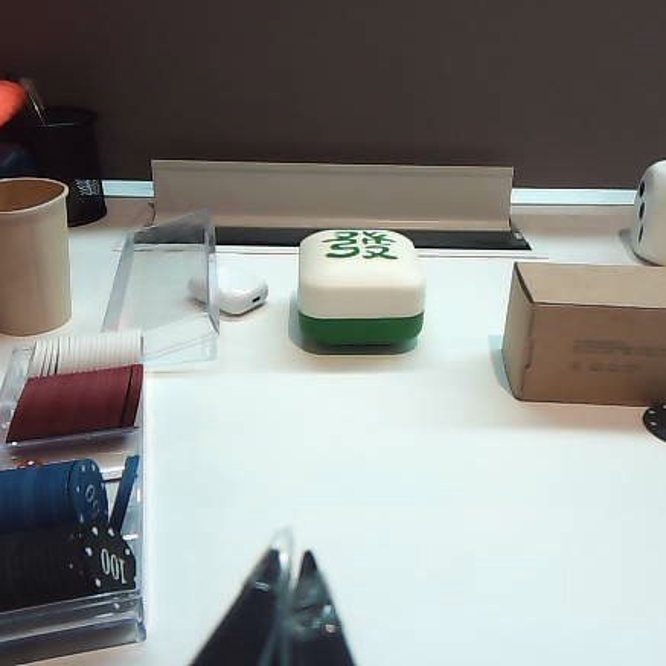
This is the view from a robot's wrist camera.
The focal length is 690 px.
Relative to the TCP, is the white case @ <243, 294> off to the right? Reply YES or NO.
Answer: NO.
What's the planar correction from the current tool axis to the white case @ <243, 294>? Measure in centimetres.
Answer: 7.8 to the left, then 16.5 down
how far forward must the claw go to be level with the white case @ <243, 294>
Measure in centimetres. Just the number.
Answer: 38.7
